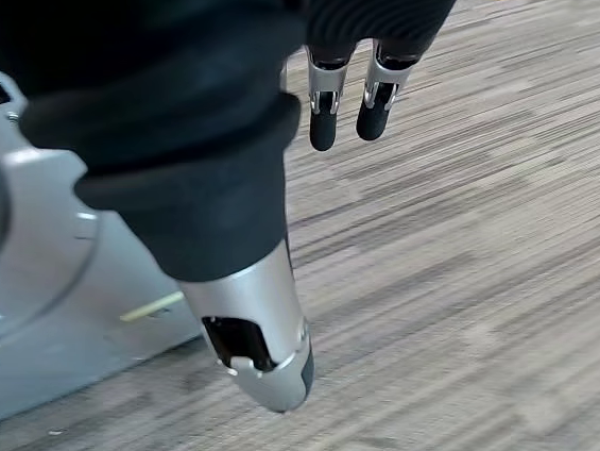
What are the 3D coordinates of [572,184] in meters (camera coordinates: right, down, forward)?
(0.628, -0.094, 0.796)

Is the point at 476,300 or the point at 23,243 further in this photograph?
the point at 476,300

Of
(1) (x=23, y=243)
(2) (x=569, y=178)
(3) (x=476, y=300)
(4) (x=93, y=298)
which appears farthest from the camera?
(2) (x=569, y=178)

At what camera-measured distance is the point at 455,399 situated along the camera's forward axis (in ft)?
1.689

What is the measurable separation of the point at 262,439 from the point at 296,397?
45.6 centimetres

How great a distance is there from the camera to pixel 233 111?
50mm

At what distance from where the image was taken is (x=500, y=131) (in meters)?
0.925

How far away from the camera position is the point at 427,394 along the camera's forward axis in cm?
51.9

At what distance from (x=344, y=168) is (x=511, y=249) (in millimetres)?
395

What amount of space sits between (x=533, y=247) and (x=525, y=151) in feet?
1.026

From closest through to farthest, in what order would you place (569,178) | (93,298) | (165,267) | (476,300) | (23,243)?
(165,267), (23,243), (93,298), (476,300), (569,178)

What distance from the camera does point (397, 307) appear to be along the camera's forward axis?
1.981 ft

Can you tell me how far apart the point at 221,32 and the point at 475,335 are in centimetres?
64.6

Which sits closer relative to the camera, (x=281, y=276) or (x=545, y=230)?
(x=281, y=276)

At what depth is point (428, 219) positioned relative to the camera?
28.82 inches

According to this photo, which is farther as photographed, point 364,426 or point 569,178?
point 569,178

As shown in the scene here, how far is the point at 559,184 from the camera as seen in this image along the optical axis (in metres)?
0.796

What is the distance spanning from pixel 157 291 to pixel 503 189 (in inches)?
29.88

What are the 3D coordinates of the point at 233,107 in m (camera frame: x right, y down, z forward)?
(-0.010, -0.017, 0.050)

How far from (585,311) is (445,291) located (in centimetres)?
23.7

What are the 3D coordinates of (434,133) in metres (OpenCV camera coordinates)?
(0.363, -0.248, 0.926)

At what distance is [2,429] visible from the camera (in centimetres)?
48.3

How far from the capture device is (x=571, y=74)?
1112mm
